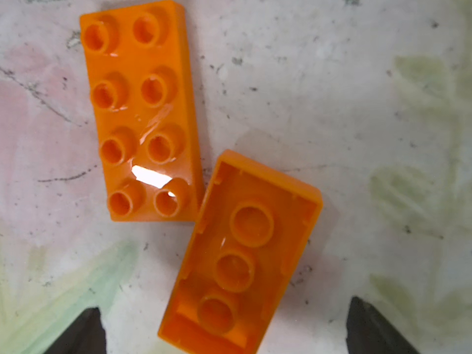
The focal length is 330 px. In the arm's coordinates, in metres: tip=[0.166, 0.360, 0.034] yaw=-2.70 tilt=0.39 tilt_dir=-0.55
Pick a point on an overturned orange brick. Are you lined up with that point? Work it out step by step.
Overturned orange brick: pixel (242, 266)
Going straight down, the gripper lands at: (233, 302)
Error right in the image ≈ 0.003 m
Error up in the image ≈ 0.011 m
Image right, in the arm's axes = (cos(yaw), sin(yaw)) = (cos(-2.70), sin(-2.70)) = (-0.904, -0.427)
Image up, in the arm's axes = (-sin(yaw), cos(yaw)) = (0.427, -0.904)
Move = error right · image right + error up · image up = 0.003 · (-0.904, -0.427) + 0.011 · (0.427, -0.904) = (0.002, -0.011) m
Target = tip + move = (0.166, 0.360) + (0.002, -0.011) = (0.168, 0.349) m
Distance to move = √(0.002² + (-0.011)²) = 0.011 m
Lined up (within 0.02 m)? 0.011 < 0.02, so yes
